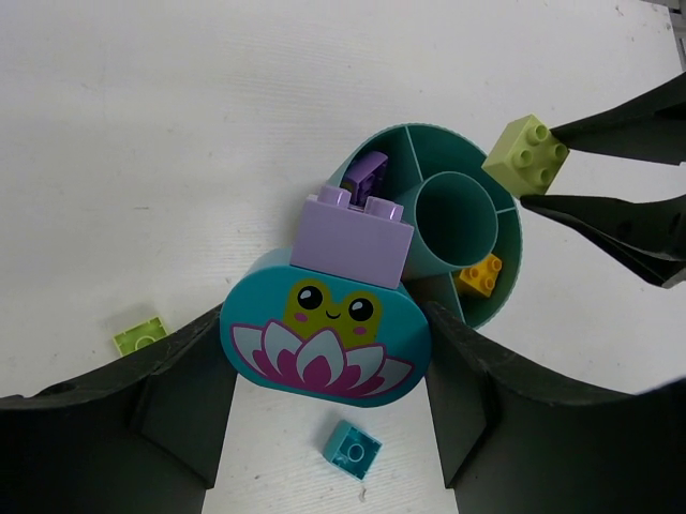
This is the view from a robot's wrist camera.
Operator: Next: the point at [434, 198] or the point at [569, 137], which is closer to the camera? Format: JSON
Robot: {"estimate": "point at [569, 137]"}
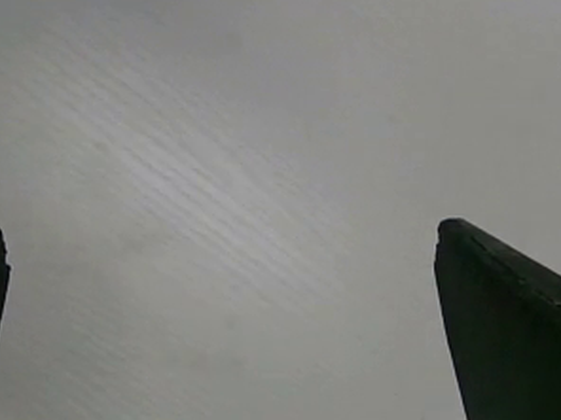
Operator: Next: the point at [558, 33] or the point at [249, 27], which is closer to the camera? Format: JSON
Robot: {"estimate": "point at [249, 27]"}
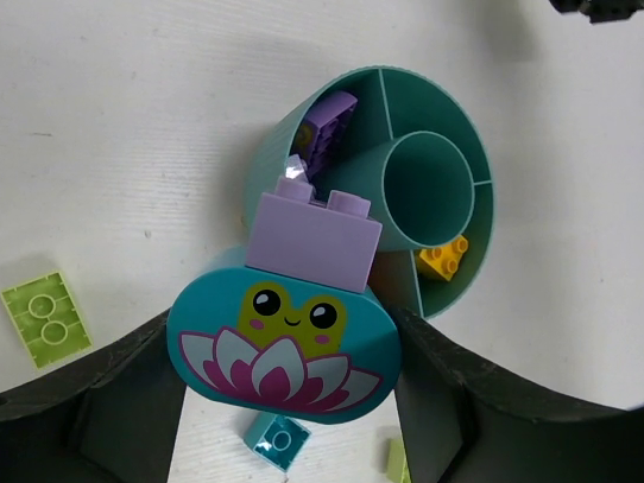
Operator: Next: the point at [405, 434] or the point at [469, 254], which is closer to the camera? Format: JSON
Robot: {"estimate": "point at [405, 434]"}
